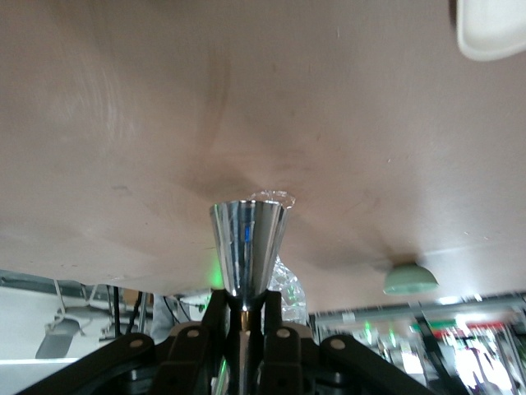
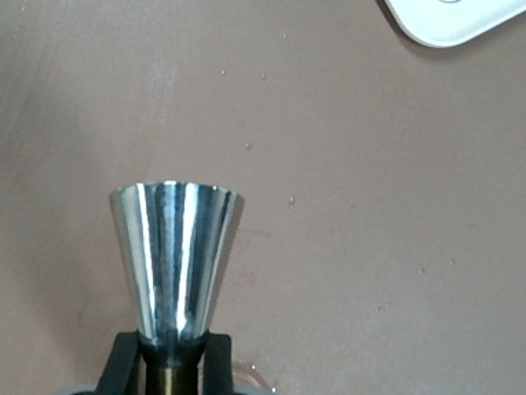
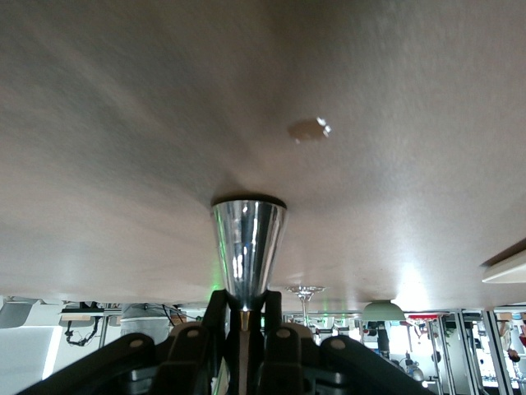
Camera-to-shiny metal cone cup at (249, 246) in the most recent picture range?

13.6 cm.

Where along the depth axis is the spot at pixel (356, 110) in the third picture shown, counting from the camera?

8.9 cm.

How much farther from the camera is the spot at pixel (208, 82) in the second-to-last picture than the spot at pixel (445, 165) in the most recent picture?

25.0 cm.

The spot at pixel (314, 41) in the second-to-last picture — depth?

38.1 cm.

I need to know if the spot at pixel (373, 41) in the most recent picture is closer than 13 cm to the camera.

Yes.

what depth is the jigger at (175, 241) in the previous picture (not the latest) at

14.0 cm.

